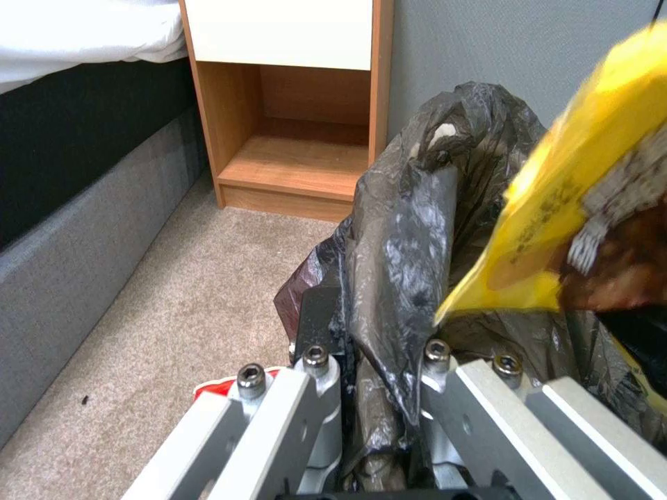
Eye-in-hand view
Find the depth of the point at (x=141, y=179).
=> 71.6 centimeters.
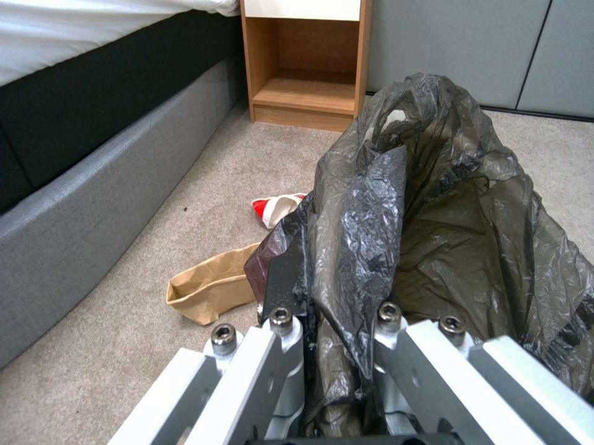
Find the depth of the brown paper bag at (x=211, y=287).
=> 54.7 centimeters.
